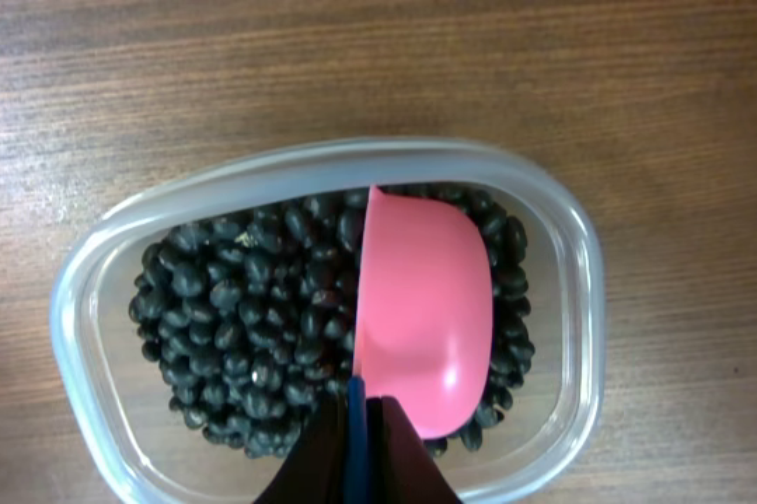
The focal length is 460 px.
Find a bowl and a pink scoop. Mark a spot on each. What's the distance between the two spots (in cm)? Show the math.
Bowl: pixel (161, 450), depth: about 22.4 cm
Pink scoop: pixel (426, 298), depth: about 11.9 cm
Offset in the image plane: about 14.5 cm
Depth offset = 22.4 - 11.9 = 10.5 cm
Total distance = sqrt(offset in the image plane^2 + depth offset^2) = sqrt(14.5^2 + 10.5^2) = 17.9 cm
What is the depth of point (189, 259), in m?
0.14
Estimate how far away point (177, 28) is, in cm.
17.5
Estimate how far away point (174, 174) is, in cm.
19.0
